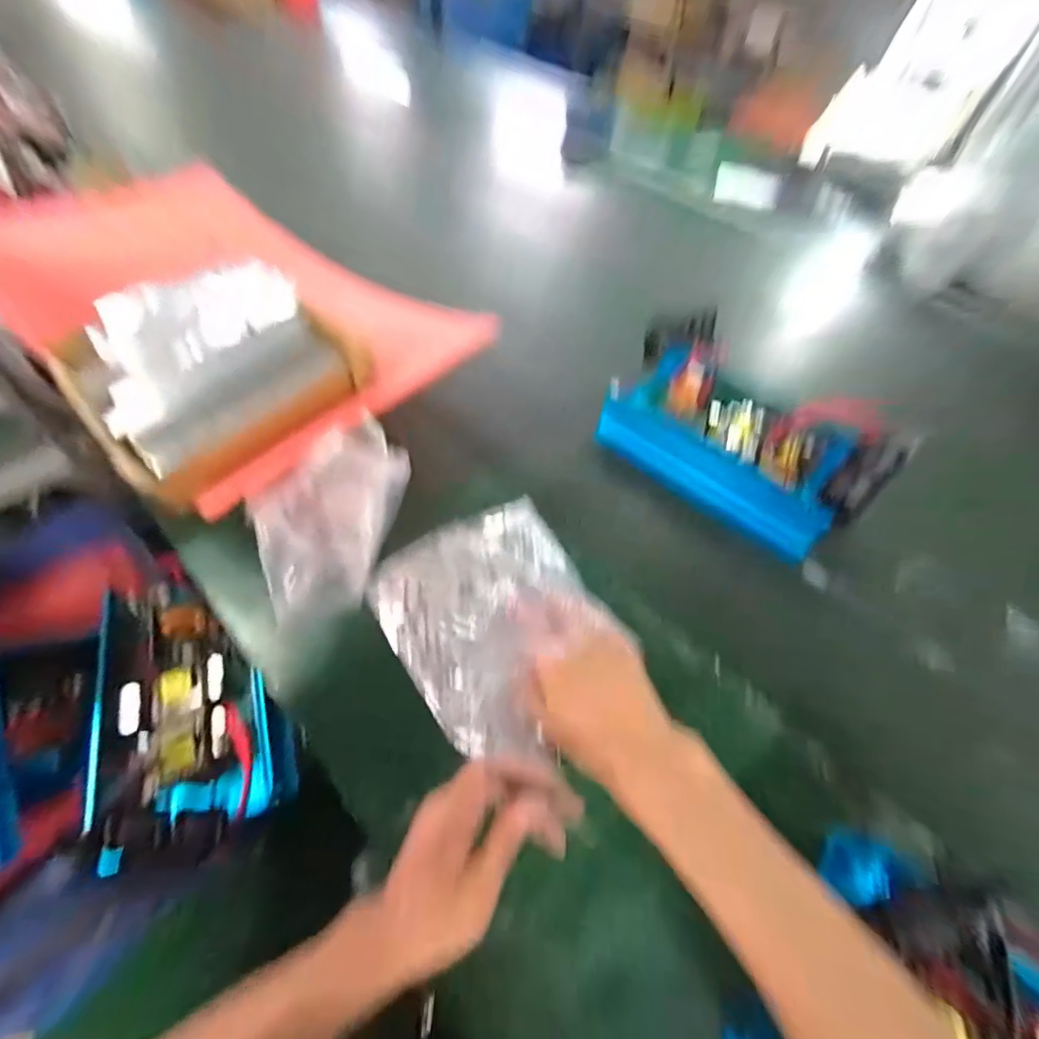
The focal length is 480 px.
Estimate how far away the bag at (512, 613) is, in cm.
42.0
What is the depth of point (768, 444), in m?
0.519
